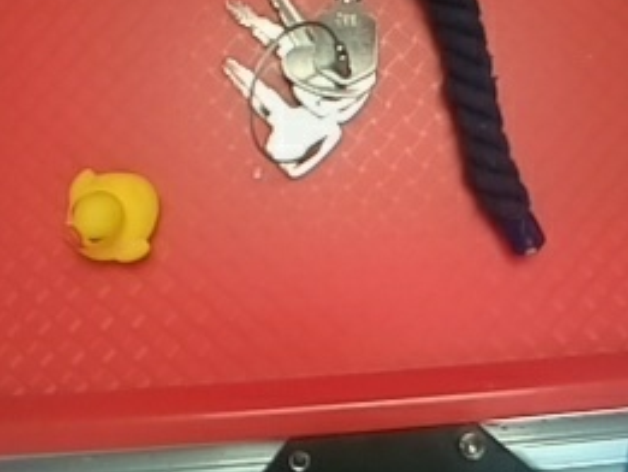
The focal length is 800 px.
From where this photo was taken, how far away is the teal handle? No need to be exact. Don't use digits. can't see any teal handle
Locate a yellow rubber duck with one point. (111, 220)
